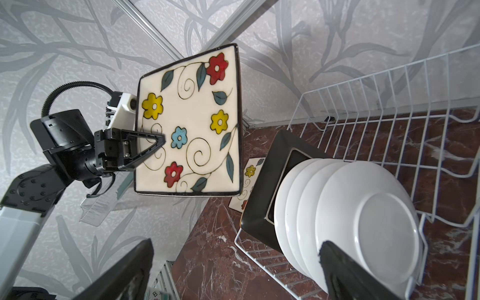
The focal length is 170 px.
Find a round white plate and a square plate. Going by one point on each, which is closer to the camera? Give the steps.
Round white plate: pixel (365, 217), depth ≈ 22.2 cm
Square plate: pixel (189, 102), depth ≈ 28.6 cm
Comparison: 22.2 < 28.6
Answer: round white plate
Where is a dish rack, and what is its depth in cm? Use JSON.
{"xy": [417, 92], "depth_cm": 38.5}
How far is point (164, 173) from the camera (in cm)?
28.8
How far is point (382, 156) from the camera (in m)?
0.381
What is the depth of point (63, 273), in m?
0.587
